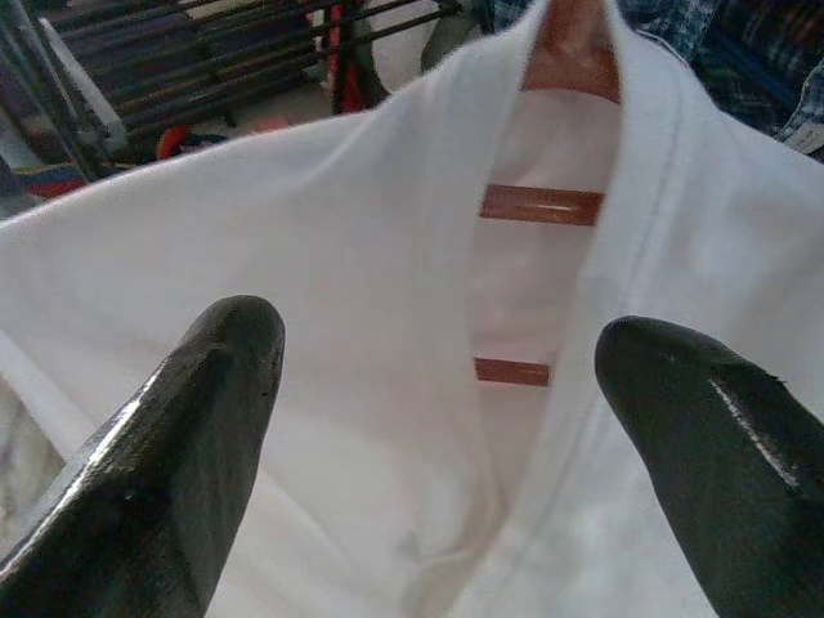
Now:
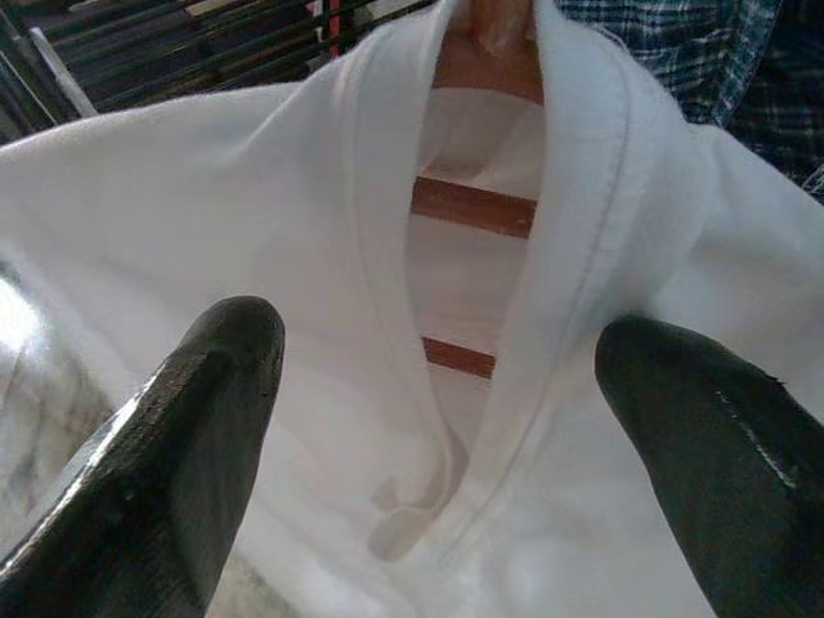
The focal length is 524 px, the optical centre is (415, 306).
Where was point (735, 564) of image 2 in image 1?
on the gripper
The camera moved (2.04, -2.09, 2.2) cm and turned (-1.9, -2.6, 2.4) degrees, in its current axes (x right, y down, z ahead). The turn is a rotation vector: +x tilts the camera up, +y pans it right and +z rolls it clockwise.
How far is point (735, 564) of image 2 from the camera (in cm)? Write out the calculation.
Match in image 1: it moves with the camera, so can't triangulate
Depth by eye ≈ 6.6 cm
